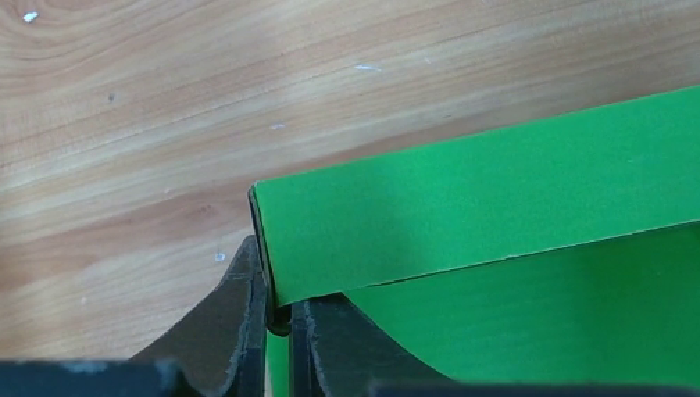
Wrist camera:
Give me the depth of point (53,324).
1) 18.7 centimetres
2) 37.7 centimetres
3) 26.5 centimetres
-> 1
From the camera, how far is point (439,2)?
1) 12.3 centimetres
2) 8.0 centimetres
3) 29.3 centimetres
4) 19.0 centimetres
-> 4
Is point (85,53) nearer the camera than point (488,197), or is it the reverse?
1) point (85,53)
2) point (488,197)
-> 2
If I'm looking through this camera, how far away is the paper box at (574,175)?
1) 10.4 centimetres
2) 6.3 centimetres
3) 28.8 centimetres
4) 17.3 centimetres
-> 1
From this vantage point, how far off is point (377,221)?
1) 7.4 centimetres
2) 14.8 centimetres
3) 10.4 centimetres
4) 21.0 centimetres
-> 3
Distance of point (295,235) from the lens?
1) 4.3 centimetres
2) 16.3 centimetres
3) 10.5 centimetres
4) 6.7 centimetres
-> 3
